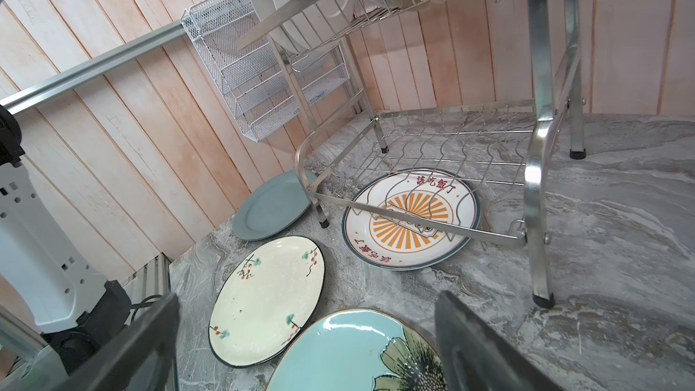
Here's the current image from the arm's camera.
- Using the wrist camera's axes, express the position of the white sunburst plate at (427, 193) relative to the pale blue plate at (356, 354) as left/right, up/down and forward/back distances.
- Right: 15.0 cm, up: 14.4 cm, forward: 16.2 cm
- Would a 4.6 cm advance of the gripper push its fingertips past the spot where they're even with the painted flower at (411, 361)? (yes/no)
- No
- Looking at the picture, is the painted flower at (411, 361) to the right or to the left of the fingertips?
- Right
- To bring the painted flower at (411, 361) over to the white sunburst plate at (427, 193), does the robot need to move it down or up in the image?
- Up
